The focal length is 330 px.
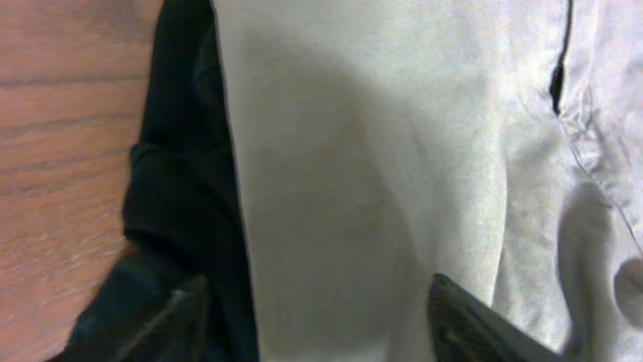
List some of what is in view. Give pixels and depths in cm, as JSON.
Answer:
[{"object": "khaki shorts", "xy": [351, 181], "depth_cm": 11.6}, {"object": "black garment", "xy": [172, 181], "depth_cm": 14.1}]

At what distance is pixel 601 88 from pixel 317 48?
0.159m

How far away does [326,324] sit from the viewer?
10.5 cm

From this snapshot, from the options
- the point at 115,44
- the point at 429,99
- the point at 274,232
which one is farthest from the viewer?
the point at 115,44

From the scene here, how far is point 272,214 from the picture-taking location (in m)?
0.109

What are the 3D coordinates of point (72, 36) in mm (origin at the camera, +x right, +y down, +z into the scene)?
(-119, -69, 156)

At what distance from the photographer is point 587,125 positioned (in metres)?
0.171

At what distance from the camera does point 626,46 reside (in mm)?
174

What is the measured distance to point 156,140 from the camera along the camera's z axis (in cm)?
14.9

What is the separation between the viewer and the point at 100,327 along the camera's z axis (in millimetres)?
132

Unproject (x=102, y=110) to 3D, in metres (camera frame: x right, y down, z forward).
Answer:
(-0.104, -0.033, 0.155)

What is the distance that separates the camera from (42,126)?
0.147 m

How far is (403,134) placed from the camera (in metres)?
0.125

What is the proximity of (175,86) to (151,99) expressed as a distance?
0.014 meters

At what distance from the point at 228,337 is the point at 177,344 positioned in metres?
0.055

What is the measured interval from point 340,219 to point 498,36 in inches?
4.51

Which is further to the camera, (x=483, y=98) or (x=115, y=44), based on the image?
(x=115, y=44)

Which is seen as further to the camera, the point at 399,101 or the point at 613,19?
the point at 613,19
